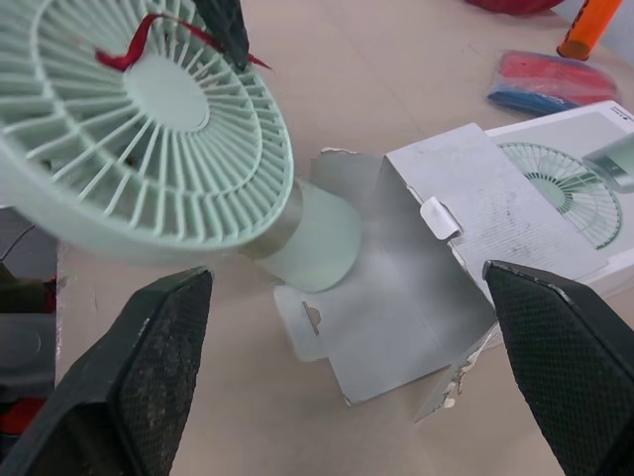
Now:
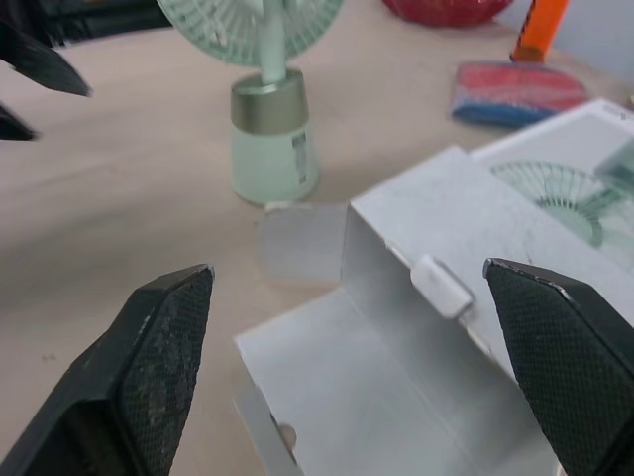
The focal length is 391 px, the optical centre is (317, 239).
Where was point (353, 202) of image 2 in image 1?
[387, 154]
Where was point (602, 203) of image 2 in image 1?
[580, 182]
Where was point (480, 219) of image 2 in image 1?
[479, 179]
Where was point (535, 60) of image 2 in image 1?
[579, 56]
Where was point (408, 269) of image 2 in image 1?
[419, 204]
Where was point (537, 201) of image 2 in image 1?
[528, 174]
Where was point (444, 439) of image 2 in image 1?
[425, 335]
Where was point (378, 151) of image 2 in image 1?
[416, 121]
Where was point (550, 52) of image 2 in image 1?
[595, 49]
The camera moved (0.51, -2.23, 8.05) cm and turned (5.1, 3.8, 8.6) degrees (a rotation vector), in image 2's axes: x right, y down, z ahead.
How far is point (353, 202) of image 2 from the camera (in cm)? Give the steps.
Match in image 1: (387, 154)
Lens distortion: small
Corrected for the turn = (387, 154) rotated by (-5.1, -3.8, -8.6) degrees = (349, 183)
Parallax in y = 183 - 202 = -19 px
Pixels from centre = 183 - 239 = -56 px
Depth = (focal length * move down - pixels from centre * move ahead) / parallax = (391 * (-2.23) - (-56) * 8.05) / (-19) = (-871.93 - (-450.8)) / (-19) = -421.13 / (-19) = 22.2 cm
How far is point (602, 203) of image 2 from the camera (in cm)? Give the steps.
Match in image 1: (580, 182)
Lens distortion: small
Corrected for the turn = (580, 182) rotated by (-5.1, -3.8, -8.6) degrees = (533, 184)
Parallax in x = 533 - 602 = -69 px
Pixels from centre = 533 - 317 = 216 px
Depth = (focal length * move right - pixels from centre * move ahead) / parallax = (391 * 0.51 - 216 * 8.05) / (-69) = (199.41 - 1738.8) / (-69) = -1539.39 / (-69) = 22.3 cm
